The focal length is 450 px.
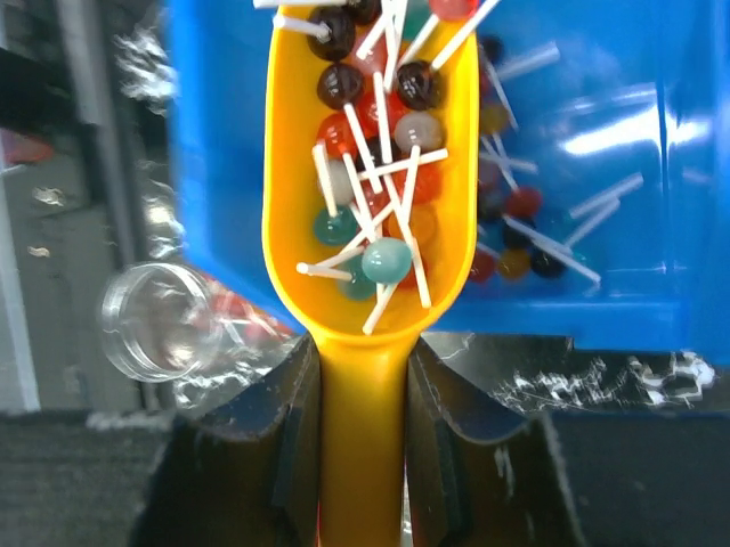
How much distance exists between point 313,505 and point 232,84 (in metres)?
0.134

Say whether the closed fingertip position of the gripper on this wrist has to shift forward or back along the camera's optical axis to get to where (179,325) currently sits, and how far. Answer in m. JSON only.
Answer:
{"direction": "forward", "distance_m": 0.099}

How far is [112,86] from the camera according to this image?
1.252ft

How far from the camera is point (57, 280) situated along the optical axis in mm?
407

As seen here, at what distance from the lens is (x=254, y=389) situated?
94 mm

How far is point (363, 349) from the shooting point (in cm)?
11.4

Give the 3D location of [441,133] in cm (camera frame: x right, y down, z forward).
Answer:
(2.2, -4.4, 13.5)

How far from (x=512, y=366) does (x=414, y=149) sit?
21.3 centimetres

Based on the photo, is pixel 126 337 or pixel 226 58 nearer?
pixel 226 58

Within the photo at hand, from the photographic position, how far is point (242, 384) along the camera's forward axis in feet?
1.196

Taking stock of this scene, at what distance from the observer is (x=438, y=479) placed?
0.223ft

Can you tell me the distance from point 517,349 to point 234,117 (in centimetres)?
23.3

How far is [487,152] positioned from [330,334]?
0.121 m

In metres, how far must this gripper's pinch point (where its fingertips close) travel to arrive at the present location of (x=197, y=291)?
0.122

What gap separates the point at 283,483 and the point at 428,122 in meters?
0.105

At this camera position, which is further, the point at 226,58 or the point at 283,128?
the point at 226,58

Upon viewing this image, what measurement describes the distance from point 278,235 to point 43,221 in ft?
1.283

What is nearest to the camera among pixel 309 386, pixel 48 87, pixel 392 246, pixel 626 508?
pixel 626 508

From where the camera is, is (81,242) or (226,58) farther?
(81,242)

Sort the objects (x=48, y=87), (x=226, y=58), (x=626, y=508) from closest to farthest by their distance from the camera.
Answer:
(x=626, y=508)
(x=226, y=58)
(x=48, y=87)

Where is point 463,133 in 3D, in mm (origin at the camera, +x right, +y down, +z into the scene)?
(27, -41, 126)

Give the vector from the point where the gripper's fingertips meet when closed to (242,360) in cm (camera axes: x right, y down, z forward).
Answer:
(-10.2, 4.8, 21.4)

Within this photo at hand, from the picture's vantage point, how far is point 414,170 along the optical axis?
0.134 metres

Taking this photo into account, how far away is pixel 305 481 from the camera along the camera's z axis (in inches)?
3.83

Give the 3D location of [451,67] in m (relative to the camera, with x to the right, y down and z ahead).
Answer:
(0.024, -0.061, 0.130)

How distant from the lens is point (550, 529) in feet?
0.116

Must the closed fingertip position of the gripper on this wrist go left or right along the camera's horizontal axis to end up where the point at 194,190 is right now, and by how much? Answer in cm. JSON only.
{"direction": "left", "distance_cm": 5.5}
